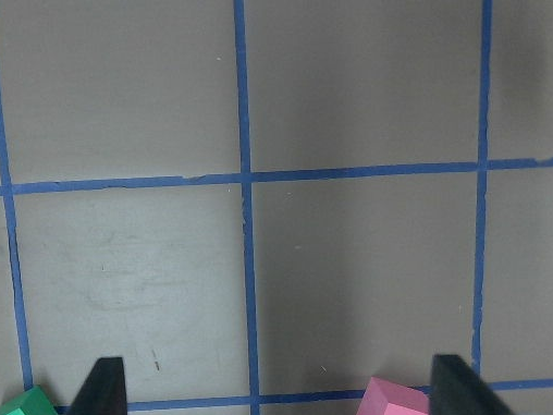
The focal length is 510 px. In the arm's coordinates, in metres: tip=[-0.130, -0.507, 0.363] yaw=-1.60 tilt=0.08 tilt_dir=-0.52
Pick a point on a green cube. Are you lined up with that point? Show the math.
Green cube: pixel (32, 406)
Spot straight below the gripper: (245, 233)
Gap right in the image ≈ -0.217 m
Gap up in the image ≈ -0.167 m
Image right, in the arm's axes = (cos(yaw), sin(yaw)) = (cos(-1.60), sin(-1.60)) = (-0.029, -1.000)
Image up, in the arm's axes = (-sin(yaw), cos(yaw)) = (1.000, -0.029)
Move = gap right * image right + gap up * image up = -0.217 * (-0.029, -1.000) + (-0.167) * (1.000, -0.029) = (-0.161, 0.222) m
New position = tip + move = (-0.130, -0.507) + (-0.161, 0.222) = (-0.291, -0.285) m
Distance to move = sqrt((-0.161)^2 + 0.222^2) = 0.274 m
Lined up (within 0.02 m)? 0.274 >= 0.02, so no
